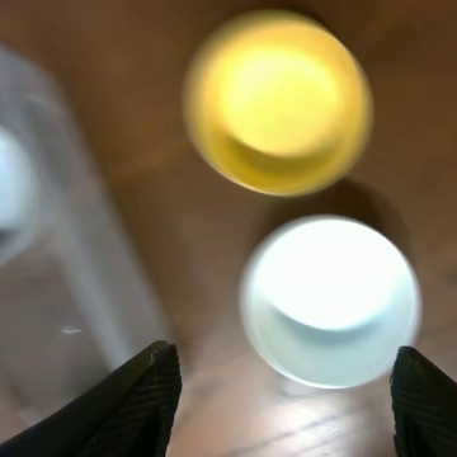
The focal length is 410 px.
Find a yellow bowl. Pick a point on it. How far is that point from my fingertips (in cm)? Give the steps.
Where the fingertips would meet: at (279, 378), depth: about 9.5 cm
Yellow bowl: at (277, 86), depth: about 32.5 cm
Forward = object depth - fingertip depth = 32.5 - 9.5 = 23.0 cm
Right of the fingertips: about -0.2 cm
Down from the fingertips: about -14.5 cm
Distance = sqrt(forward^2 + right^2 + down^2) = sqrt(23.0^2 + (-0.2)^2 + (-14.5)^2) = 27.2 cm
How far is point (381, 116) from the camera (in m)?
0.320
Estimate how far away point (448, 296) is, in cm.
32.4
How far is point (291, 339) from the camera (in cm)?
33.4
